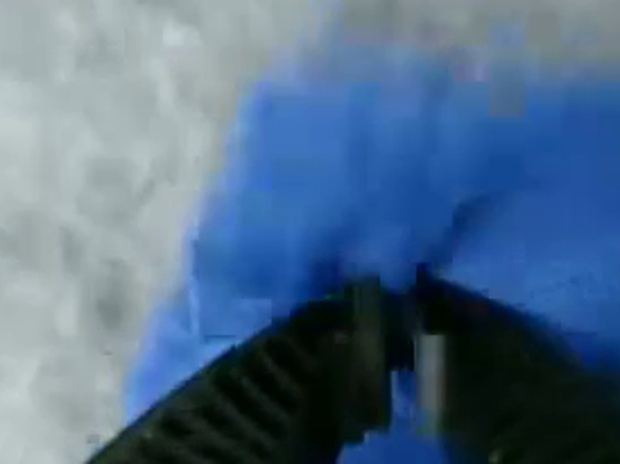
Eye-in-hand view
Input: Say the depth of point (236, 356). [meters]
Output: It's about 0.115 m away.
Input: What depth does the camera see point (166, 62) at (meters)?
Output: 0.107 m from the camera.
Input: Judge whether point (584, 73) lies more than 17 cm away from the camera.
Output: No
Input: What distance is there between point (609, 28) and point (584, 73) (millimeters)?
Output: Somewhere around 6 mm.
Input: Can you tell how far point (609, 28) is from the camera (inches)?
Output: Somewhere near 3.9 in.
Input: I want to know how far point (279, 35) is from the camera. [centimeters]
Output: Close to 10.4 cm.
